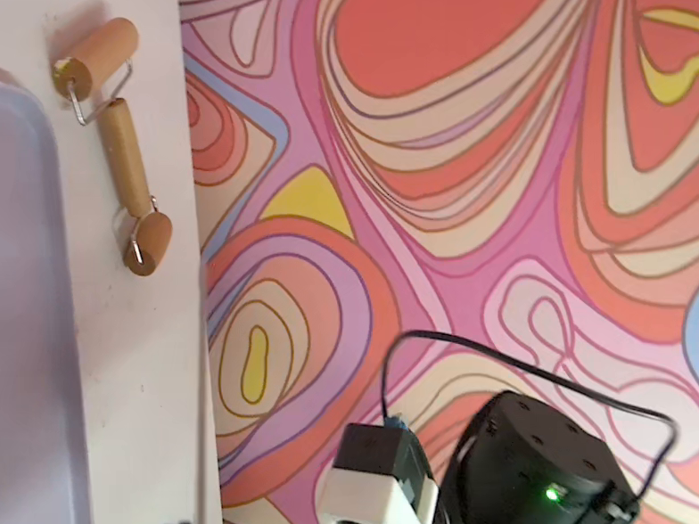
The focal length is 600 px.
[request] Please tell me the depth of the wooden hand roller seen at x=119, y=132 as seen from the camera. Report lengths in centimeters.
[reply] 43.0 centimeters
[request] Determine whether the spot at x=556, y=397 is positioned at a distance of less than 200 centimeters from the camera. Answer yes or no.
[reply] Yes
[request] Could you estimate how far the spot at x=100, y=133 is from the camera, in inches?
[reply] 17.0 inches
